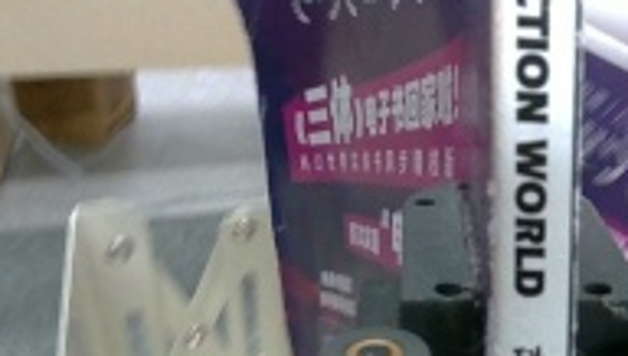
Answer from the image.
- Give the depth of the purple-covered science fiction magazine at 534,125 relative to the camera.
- 0.064 m
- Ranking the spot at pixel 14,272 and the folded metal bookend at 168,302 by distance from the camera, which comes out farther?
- The spot at pixel 14,272
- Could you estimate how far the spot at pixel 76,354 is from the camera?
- 0.239 m
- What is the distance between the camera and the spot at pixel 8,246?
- 1.591 m
